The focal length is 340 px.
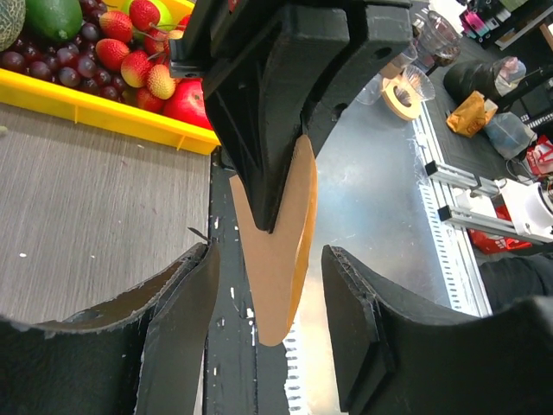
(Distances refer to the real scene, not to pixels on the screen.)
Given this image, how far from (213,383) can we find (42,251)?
227 millimetres

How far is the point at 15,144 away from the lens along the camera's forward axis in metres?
0.370

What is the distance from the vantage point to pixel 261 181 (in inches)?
6.78

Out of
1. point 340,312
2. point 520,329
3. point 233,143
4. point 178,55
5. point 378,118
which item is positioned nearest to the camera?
point 520,329

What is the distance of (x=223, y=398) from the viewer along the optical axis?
368 mm

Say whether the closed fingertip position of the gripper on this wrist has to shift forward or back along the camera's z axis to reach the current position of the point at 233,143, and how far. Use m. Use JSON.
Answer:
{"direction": "forward", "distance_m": 0.037}

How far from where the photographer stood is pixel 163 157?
1.492ft

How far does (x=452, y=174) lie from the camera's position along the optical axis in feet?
2.528

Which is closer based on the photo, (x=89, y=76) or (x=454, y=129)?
(x=89, y=76)

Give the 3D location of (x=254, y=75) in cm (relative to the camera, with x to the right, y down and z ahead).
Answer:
(-1.0, -5.6, 14.3)

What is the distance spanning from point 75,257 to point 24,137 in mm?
151

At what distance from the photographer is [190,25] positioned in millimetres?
144

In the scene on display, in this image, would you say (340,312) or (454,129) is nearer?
(340,312)

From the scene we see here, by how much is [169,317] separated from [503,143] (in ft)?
12.244

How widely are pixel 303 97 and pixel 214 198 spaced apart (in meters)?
0.350

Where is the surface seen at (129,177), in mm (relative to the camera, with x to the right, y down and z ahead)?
(-184, -39, 419)

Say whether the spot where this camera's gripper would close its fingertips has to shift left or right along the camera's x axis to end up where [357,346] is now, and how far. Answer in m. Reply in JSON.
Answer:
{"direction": "right", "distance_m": 0.025}

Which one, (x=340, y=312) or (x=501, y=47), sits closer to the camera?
(x=340, y=312)

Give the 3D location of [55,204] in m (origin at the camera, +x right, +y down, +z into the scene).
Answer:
(-0.241, -0.005, 0.366)

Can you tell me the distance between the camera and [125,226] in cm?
39.3

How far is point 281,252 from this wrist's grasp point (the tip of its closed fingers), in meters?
0.038

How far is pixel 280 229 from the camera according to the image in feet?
0.599

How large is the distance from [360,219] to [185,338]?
20.67 inches

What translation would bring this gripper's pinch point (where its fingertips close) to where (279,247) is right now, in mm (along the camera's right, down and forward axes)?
(5, 3, 38)

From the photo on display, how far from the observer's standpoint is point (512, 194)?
840 mm

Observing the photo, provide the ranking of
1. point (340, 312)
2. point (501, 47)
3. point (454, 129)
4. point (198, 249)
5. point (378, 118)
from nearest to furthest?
point (340, 312) < point (198, 249) < point (378, 118) < point (454, 129) < point (501, 47)

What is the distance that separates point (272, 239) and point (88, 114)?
0.325m
